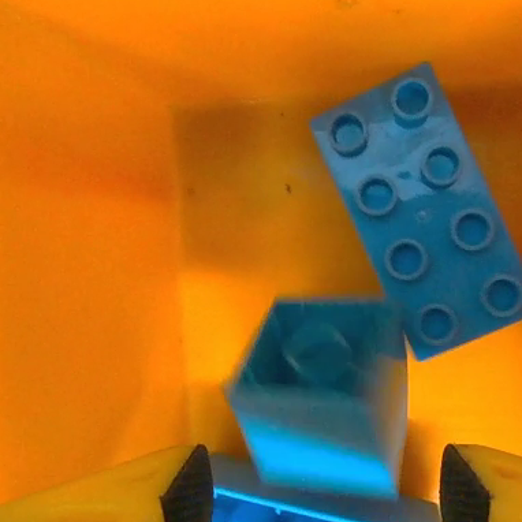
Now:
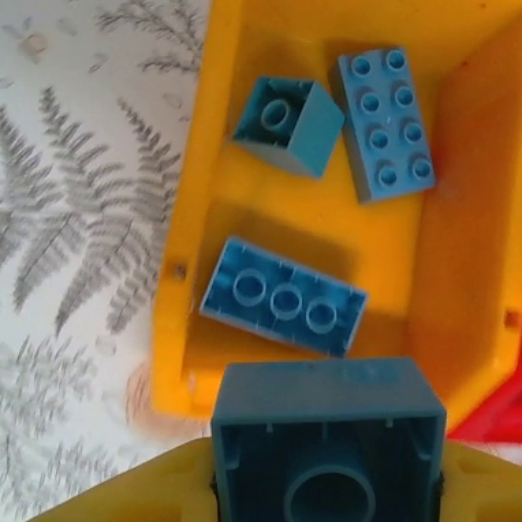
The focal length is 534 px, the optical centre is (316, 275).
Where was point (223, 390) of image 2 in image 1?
moved
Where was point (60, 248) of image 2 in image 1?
hidden
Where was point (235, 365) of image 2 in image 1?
moved
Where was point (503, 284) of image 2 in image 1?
out of view
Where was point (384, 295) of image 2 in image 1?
hidden
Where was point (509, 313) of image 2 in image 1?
out of view
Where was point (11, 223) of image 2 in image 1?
out of view
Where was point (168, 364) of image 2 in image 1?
out of view
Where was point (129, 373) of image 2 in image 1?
out of view
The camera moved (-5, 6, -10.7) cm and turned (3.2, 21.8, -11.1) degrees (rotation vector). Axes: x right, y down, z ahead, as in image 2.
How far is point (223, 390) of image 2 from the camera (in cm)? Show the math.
Same point in image 1: it moved, so can't triangulate
Estimated depth: about 8.4 cm
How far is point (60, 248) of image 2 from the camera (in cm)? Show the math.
Same point in image 1: hidden, so can't triangulate
Estimated depth: about 22.2 cm
